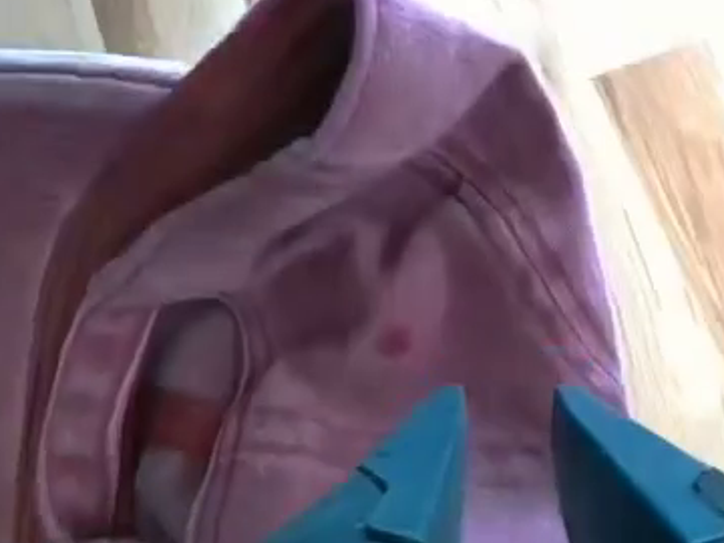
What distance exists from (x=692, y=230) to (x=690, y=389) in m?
0.04

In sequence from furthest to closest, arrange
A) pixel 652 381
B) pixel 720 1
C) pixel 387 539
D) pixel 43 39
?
pixel 43 39 → pixel 720 1 → pixel 652 381 → pixel 387 539

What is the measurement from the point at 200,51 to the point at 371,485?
0.17 metres

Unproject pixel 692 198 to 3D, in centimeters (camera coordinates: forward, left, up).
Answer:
(17.3, -9.3, 2.1)

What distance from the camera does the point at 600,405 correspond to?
91 mm

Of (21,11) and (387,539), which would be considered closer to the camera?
(387,539)

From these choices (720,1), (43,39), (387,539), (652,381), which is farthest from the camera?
(43,39)

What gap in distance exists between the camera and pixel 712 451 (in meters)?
0.15

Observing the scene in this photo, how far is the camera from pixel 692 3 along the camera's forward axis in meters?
0.19

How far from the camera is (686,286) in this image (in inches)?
6.55

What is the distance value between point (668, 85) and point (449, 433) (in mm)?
149

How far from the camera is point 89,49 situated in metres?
0.22

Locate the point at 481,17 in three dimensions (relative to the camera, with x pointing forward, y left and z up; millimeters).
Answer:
(200, -37, 78)

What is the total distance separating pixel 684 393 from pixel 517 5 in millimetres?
126

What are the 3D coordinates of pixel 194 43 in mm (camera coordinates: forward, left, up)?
(211, 50, 69)

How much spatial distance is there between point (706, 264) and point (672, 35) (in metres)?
0.07

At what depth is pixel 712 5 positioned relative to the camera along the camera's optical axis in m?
0.19

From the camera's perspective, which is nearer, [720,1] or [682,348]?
[682,348]

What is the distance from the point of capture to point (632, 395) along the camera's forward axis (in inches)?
6.31

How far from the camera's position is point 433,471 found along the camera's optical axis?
7.1 centimetres

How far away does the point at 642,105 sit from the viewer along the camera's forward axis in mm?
183

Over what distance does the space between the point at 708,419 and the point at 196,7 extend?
7.62 inches

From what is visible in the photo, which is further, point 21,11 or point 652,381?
point 21,11
